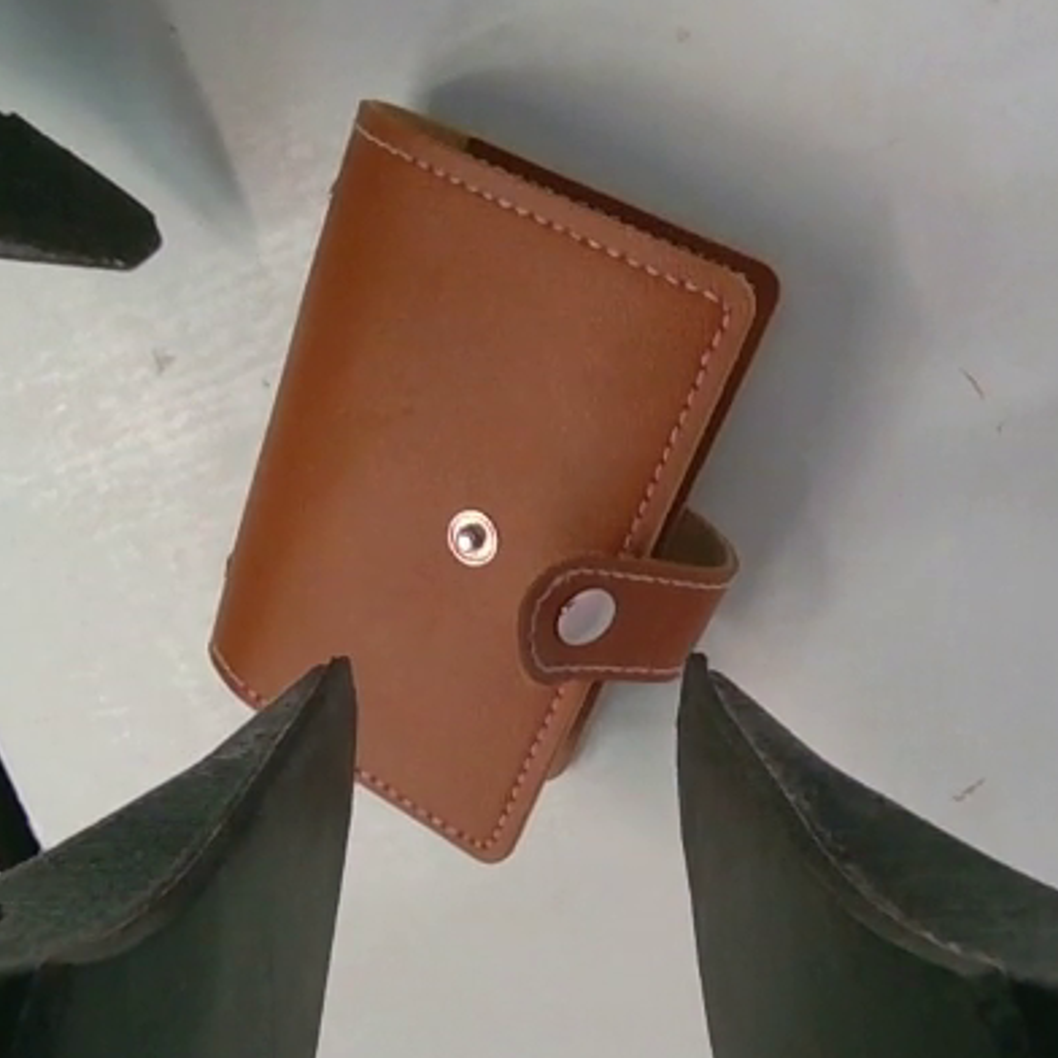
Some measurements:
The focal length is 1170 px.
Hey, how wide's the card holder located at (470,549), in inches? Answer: approximately 3.2 inches
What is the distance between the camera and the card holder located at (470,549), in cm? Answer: approximately 18.3 centimetres
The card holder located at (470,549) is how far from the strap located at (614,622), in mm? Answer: approximately 26 millimetres
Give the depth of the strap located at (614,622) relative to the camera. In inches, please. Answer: approximately 6.9 inches
